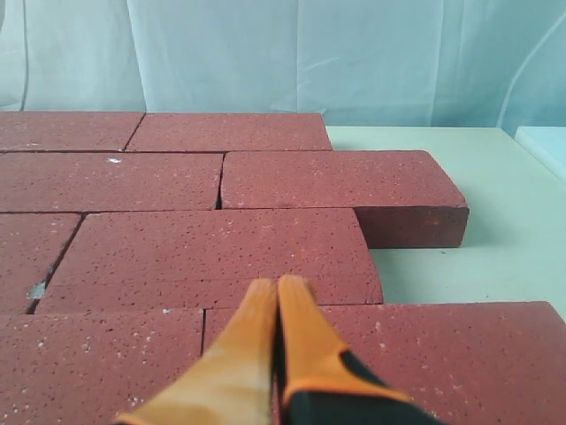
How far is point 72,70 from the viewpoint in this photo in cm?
66.7

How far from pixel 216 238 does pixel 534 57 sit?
586 millimetres

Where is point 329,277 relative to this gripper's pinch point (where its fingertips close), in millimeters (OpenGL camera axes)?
(36, -29, -199)

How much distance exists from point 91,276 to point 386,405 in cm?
29.5

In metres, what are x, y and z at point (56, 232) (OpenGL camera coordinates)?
(-0.184, -0.031, -0.361)

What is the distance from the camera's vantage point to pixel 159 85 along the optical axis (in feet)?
2.231

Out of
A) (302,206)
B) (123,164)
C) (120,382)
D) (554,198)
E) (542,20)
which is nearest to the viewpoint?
(120,382)

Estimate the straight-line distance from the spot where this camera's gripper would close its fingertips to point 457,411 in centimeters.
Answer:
16.2

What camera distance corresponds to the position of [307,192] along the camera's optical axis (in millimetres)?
420

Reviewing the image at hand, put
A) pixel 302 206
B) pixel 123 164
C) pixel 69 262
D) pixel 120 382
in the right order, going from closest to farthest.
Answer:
pixel 120 382 → pixel 69 262 → pixel 302 206 → pixel 123 164

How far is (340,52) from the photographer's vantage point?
26.02 inches

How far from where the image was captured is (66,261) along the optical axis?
0.329m

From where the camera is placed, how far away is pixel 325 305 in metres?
0.292

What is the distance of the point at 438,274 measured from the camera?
15.76 inches

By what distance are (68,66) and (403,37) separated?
0.504 meters

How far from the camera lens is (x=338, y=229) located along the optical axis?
36.9 cm

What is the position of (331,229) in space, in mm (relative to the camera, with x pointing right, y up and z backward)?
(42, -30, -369)

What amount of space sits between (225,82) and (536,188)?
45.4 cm

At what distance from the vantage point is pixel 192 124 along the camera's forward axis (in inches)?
21.97

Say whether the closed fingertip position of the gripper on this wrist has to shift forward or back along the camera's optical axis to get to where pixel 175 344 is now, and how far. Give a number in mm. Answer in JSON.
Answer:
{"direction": "forward", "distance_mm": 139}

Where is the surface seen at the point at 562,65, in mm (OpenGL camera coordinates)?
(427, 195, -670)

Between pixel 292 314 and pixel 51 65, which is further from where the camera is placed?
pixel 51 65

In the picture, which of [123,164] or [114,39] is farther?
[114,39]

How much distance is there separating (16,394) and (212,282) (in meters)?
0.129

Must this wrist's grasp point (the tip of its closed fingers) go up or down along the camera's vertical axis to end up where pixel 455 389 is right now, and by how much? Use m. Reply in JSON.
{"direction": "down", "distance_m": 0.073}

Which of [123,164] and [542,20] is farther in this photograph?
[542,20]

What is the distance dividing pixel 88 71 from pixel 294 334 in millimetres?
685
